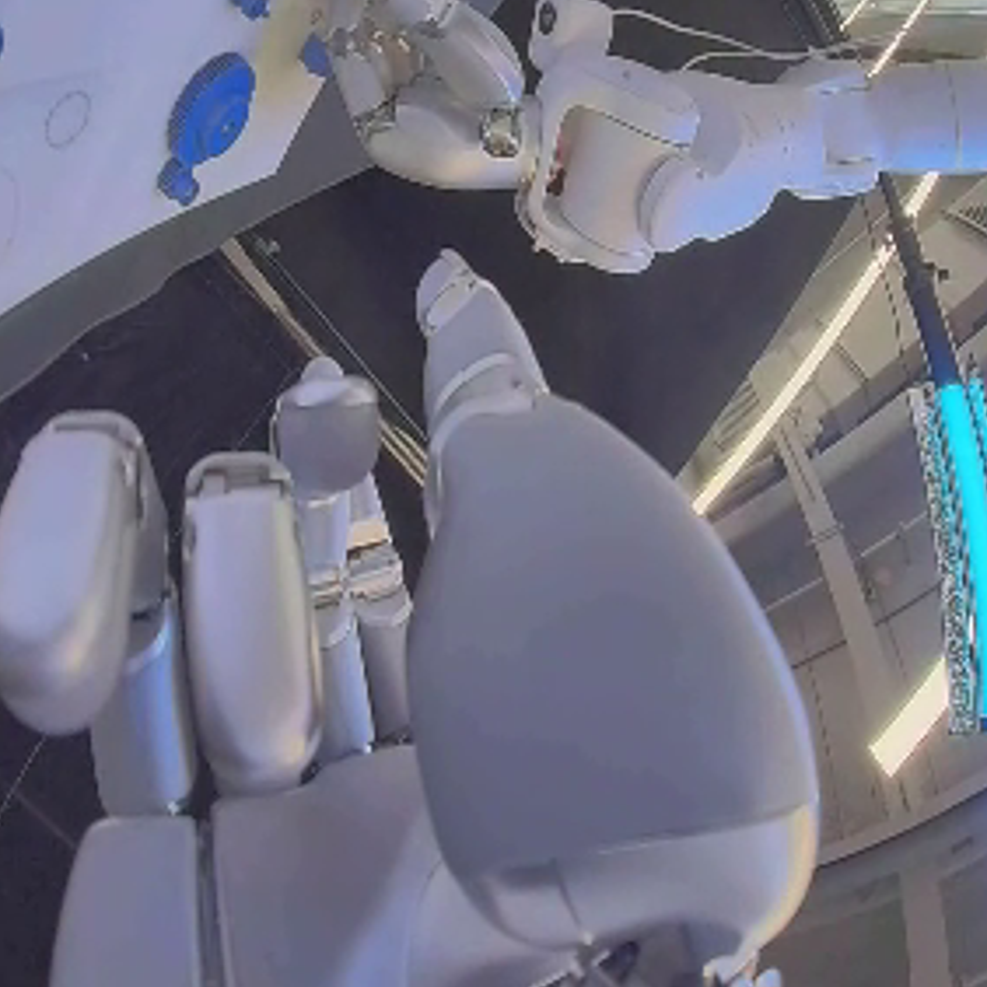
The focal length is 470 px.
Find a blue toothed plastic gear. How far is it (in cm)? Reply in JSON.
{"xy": [211, 110], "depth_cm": 21.3}
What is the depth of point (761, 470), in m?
3.00
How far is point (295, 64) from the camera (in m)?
0.28
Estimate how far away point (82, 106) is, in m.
0.14
